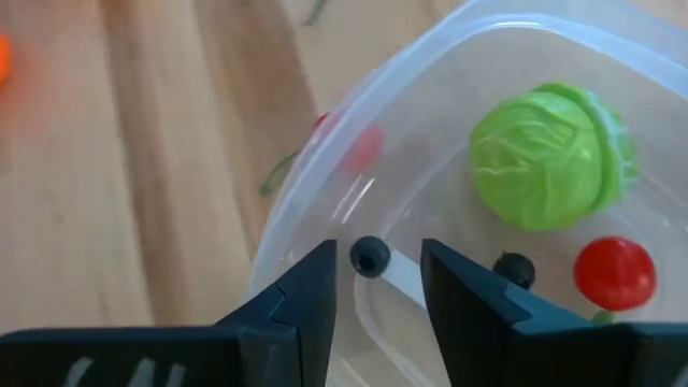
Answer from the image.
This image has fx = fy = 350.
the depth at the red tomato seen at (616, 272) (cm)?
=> 12.6 centimetres.
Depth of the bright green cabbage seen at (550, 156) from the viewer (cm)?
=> 11.6 centimetres.
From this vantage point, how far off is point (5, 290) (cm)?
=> 14.0 centimetres.
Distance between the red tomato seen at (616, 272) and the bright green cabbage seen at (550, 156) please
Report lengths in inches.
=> 2.0 inches.
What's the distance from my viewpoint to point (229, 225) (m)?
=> 0.149 metres.
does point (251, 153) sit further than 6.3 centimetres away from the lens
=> Yes.
